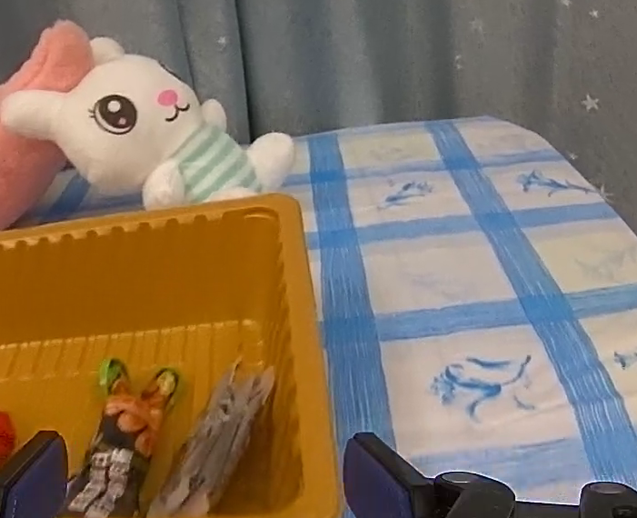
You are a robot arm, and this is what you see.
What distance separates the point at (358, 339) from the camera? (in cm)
36.8 cm

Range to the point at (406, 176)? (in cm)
54.6 cm

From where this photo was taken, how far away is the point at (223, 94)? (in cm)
66.0 cm

